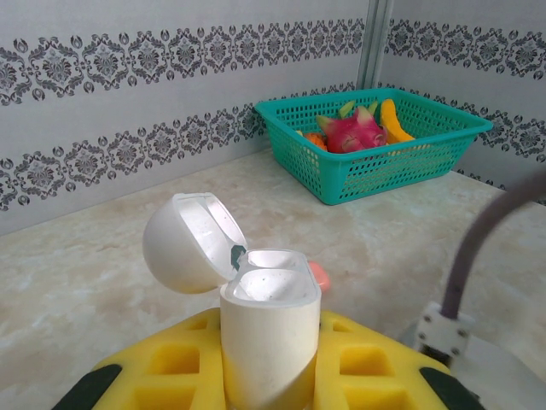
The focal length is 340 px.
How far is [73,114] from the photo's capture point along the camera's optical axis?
17.80 inches

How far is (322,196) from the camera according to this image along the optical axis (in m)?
0.53

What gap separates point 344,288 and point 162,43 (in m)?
0.42

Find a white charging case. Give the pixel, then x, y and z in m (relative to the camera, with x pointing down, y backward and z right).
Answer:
(269, 342), at (0.025, -0.062, 0.000)

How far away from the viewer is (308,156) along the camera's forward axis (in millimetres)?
509

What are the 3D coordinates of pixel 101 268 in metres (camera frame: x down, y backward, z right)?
(0.075, -0.411, -0.205)

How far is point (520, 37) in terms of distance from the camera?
0.56 metres

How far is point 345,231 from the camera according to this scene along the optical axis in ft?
1.58

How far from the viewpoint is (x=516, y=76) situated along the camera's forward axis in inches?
23.02

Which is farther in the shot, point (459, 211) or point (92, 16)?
point (459, 211)

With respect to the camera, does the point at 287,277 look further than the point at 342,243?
No

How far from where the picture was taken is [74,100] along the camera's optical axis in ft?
1.46

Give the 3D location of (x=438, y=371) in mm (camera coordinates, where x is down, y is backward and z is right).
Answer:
(30, -61, 31)

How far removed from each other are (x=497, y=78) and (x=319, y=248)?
48.3 cm

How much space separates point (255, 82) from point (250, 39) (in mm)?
73

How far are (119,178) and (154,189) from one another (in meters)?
0.06

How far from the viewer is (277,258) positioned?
8.9cm

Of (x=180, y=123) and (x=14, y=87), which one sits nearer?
(x=14, y=87)
